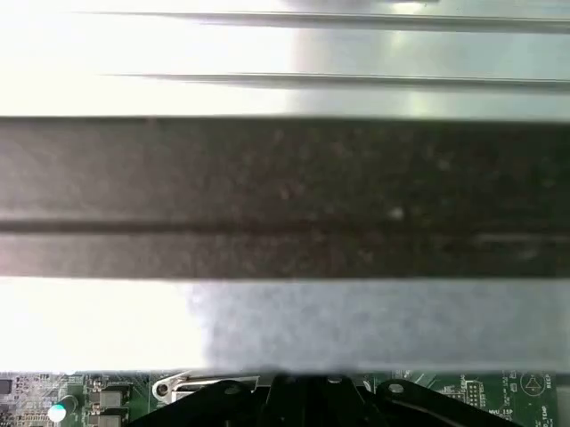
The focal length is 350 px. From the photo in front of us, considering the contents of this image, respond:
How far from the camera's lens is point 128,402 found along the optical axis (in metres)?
0.165

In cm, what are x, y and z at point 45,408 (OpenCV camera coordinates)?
(-11.2, 9.0, 16.4)

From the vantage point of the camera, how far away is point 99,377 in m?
0.163

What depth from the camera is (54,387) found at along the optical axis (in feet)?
0.541

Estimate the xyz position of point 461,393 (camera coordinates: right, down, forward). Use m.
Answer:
(0.085, 0.085, 0.168)

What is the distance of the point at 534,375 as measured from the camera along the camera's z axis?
0.557 ft

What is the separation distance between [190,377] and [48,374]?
0.067 metres

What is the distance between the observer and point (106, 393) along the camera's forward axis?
159 millimetres

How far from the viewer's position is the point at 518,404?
0.552ft

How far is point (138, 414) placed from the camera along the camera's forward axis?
0.164m

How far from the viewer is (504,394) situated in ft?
0.553

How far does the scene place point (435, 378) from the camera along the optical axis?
0.168 metres

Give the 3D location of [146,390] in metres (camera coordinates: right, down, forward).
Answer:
(-0.066, 0.082, 0.166)
